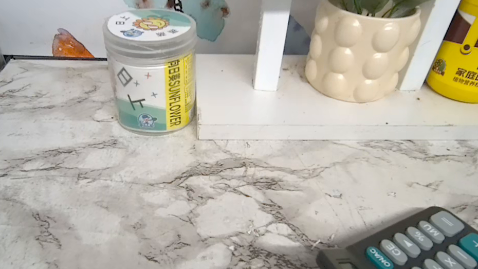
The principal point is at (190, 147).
What is the camera-relative position of the labelled jar, in millimetres, with the axes x right, y down, z forward?
Answer:
-39, -67, 295
